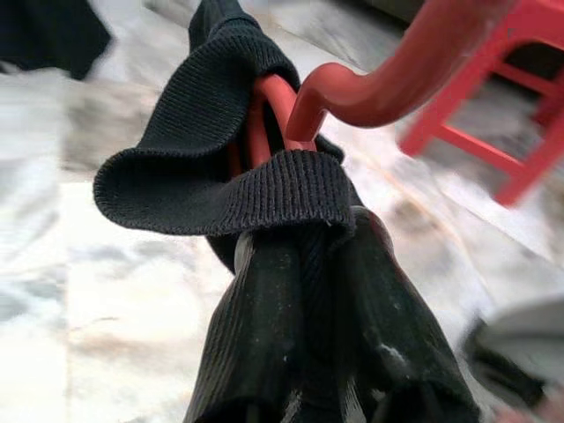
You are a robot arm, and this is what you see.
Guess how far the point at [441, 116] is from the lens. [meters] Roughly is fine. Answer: 0.86 meters
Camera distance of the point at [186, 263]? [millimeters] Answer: 790 millimeters
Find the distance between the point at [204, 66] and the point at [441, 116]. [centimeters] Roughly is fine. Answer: 87 centimeters
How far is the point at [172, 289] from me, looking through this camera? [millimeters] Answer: 764 millimeters
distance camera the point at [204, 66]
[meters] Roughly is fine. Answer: 0.11 meters
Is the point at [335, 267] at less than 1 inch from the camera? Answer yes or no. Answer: no
